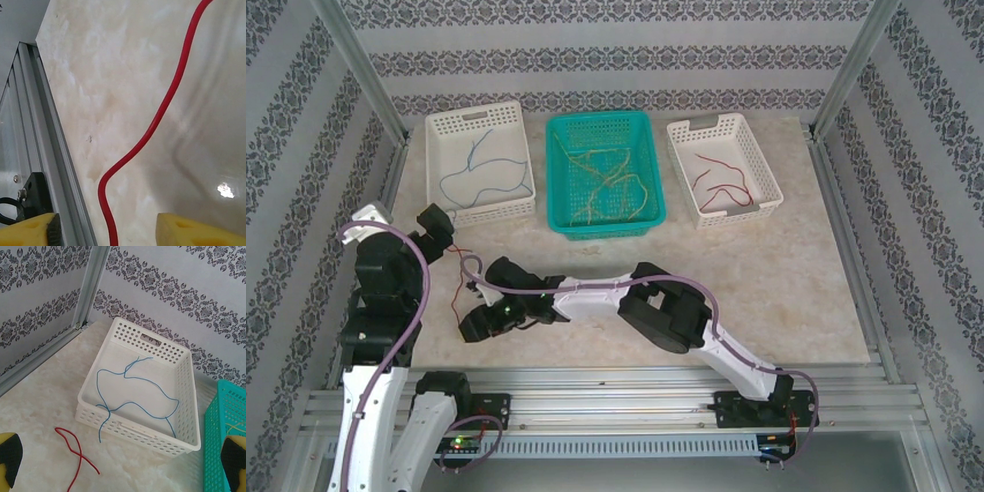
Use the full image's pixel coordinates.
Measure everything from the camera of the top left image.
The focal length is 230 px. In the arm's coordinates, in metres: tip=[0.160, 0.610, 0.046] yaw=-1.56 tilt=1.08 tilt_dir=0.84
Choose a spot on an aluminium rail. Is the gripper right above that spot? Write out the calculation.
Aluminium rail: pixel (54, 188)
Where the gripper would land: (157, 217)
Error right in the image ≈ -0.124 m
Error up in the image ≈ 0.011 m
Image right, in the arm's axes = (cos(yaw), sin(yaw)) = (cos(-1.56), sin(-1.56)) = (0.011, -1.000)
Image up, in the arm's axes = (-sin(yaw), cos(yaw)) = (1.000, 0.011)
Move = error right × image right + error up × image up = -0.124 × (0.011, -1.000) + 0.011 × (1.000, 0.011) = (0.010, 0.124) m
Goal = tip + move = (0.160, 0.610) + (0.010, 0.124) = (0.170, 0.734) m
Distance to move = √(0.010² + 0.124²) = 0.124 m
Lined up (within 0.02 m)? 0.124 ≥ 0.02, so no
